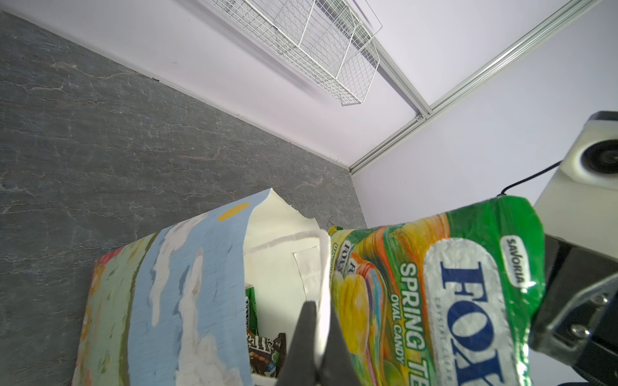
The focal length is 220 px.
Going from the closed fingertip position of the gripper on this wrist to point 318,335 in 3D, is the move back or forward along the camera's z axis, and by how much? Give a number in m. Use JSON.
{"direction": "back", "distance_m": 0.022}

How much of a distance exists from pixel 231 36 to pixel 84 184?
0.41m

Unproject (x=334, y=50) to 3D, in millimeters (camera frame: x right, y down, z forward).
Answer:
(61, -349, 577)

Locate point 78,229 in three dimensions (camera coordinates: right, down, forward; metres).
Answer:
(-0.334, 0.053, 0.310)

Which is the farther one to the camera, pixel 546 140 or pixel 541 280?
pixel 546 140

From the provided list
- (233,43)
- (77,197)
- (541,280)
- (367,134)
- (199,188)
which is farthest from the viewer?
(367,134)

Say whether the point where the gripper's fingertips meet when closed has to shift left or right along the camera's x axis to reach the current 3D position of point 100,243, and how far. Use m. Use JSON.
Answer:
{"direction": "left", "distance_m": 0.311}

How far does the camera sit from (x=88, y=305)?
0.27 meters

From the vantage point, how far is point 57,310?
0.870 feet

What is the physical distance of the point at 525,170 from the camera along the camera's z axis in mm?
635

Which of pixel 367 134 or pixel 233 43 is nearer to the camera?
pixel 233 43

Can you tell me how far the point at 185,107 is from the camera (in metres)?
0.54

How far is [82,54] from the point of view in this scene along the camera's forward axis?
16.75 inches

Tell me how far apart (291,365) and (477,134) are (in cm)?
90.6

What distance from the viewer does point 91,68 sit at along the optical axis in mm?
425

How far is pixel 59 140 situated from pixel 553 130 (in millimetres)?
1109

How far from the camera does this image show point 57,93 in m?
0.37

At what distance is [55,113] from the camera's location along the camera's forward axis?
0.35 meters

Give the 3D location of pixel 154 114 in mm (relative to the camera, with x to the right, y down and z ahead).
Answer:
(-343, -154, 472)

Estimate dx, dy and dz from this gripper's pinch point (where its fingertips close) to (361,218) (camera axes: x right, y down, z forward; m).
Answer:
(0.205, 0.060, 0.799)

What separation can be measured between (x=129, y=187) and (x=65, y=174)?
7.7 cm

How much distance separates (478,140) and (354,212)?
478 mm

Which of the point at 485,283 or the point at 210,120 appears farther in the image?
the point at 210,120

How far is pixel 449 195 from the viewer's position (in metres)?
0.75

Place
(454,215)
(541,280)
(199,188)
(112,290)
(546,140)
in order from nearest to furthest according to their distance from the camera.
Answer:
1. (541,280)
2. (454,215)
3. (112,290)
4. (199,188)
5. (546,140)

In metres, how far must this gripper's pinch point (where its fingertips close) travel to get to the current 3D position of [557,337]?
0.13

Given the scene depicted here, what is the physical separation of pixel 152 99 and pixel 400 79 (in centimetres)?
67.4
